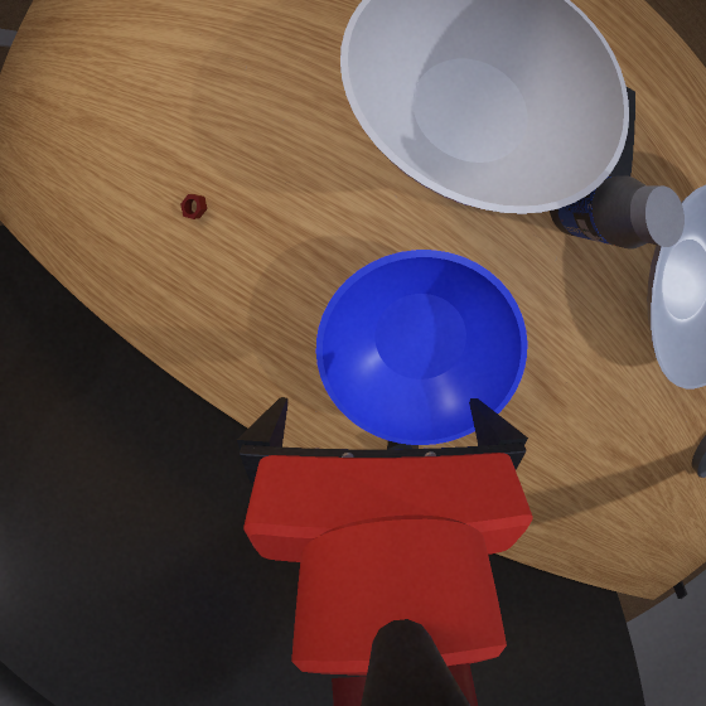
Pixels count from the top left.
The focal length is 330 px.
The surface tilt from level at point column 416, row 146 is 53°.
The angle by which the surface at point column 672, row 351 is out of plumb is 46°.
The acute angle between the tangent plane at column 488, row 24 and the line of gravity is 30°.
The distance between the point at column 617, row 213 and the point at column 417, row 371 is 0.19 m.
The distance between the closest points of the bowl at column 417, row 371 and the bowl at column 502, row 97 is 0.03 m.
